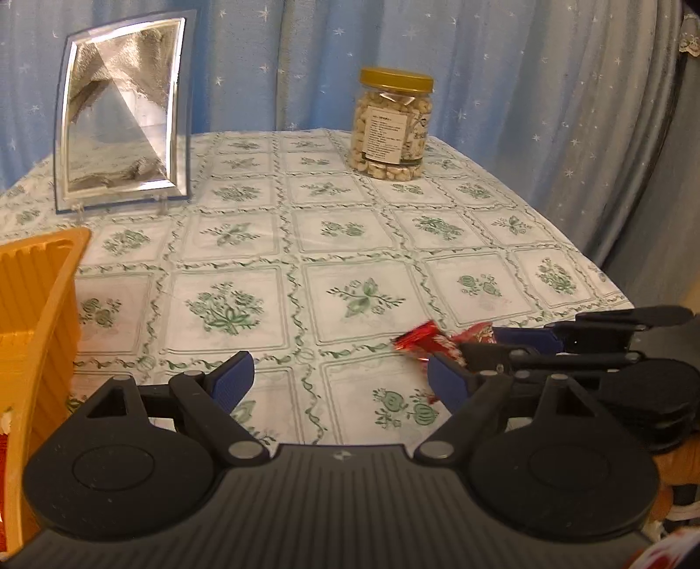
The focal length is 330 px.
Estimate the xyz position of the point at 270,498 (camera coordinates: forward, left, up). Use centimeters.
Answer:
(4.6, 1.2, -3.8)

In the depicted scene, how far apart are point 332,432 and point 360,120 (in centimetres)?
35.9

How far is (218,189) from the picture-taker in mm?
337

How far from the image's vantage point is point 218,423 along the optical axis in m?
0.07

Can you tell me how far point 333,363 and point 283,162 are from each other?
0.31 meters

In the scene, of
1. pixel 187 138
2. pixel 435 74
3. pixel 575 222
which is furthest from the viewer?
pixel 575 222

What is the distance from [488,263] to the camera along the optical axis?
0.923 feet

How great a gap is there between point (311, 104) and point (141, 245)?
471 mm

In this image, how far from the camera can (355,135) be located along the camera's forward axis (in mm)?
397

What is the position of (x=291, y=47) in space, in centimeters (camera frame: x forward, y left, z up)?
(47.7, 9.1, 41.1)

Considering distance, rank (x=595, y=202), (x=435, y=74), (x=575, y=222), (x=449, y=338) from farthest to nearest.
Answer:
(x=575, y=222) > (x=595, y=202) > (x=435, y=74) > (x=449, y=338)

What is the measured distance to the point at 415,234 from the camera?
0.994ft

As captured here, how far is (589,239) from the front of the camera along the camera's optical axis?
957 millimetres

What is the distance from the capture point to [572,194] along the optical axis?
35.94 inches

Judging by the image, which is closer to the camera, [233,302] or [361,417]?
[361,417]

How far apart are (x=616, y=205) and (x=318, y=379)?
49.74 inches

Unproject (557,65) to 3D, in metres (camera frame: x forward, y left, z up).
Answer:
(0.525, -0.514, 0.502)

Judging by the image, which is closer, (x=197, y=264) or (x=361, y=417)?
(x=361, y=417)

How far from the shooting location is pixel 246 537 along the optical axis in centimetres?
3.7

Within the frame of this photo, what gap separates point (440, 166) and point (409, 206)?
16.4cm

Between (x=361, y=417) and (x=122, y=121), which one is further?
(x=122, y=121)

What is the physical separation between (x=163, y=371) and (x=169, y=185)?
0.20 m

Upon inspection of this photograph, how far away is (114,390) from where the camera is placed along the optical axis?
0.08 metres
